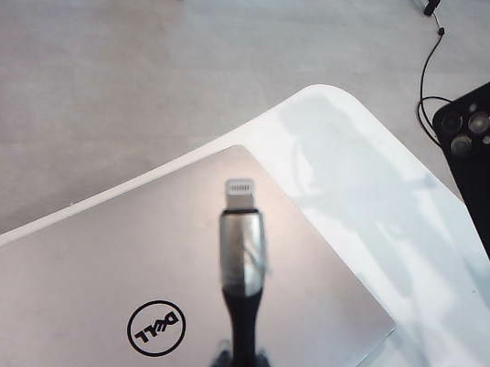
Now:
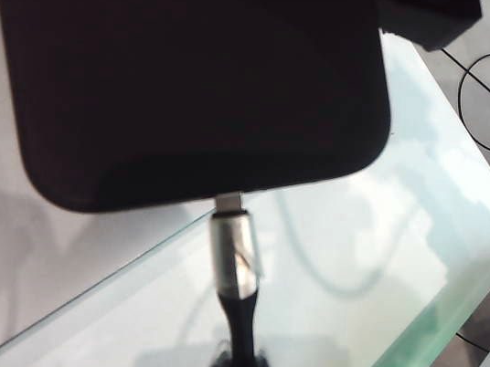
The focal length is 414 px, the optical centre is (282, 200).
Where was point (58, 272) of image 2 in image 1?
out of view
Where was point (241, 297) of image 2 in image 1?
moved
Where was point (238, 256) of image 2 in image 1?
moved
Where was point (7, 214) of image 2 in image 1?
out of view
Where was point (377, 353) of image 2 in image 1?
out of view
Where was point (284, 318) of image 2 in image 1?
out of view
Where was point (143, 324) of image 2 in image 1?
out of view
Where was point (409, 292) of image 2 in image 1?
out of view
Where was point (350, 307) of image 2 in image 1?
out of view
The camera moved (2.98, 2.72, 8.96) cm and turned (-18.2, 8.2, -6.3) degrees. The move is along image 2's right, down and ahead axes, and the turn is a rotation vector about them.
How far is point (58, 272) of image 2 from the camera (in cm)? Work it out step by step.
Same point in image 1: out of view, so can't triangulate
Estimated depth ≈ 21.2 cm
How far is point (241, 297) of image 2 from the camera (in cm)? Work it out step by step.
Same point in image 1: it moved, so can't triangulate
Estimated depth ≈ 9.2 cm
